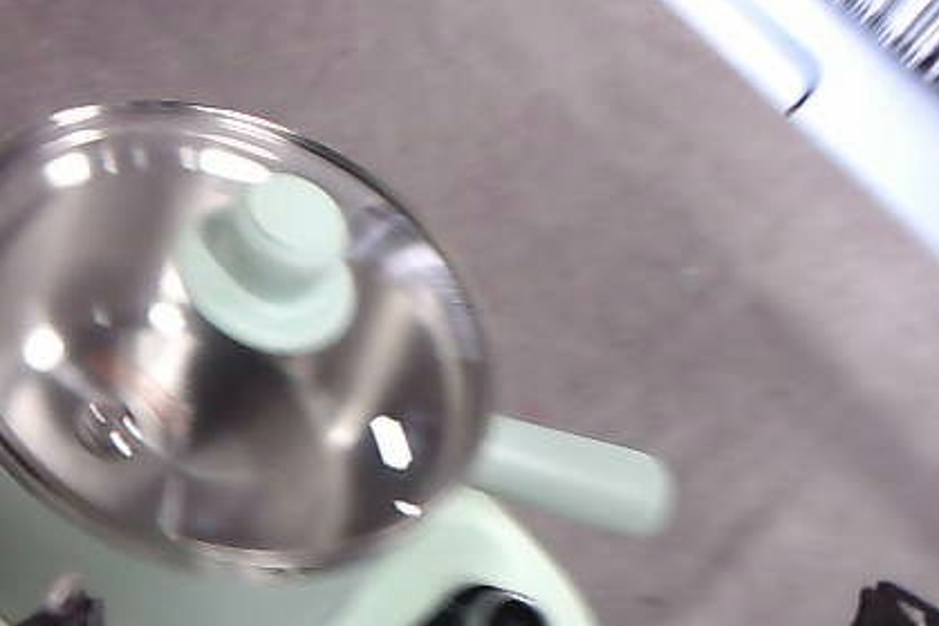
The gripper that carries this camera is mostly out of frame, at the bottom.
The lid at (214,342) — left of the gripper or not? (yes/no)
Yes.

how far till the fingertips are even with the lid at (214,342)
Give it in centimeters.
15.3cm.

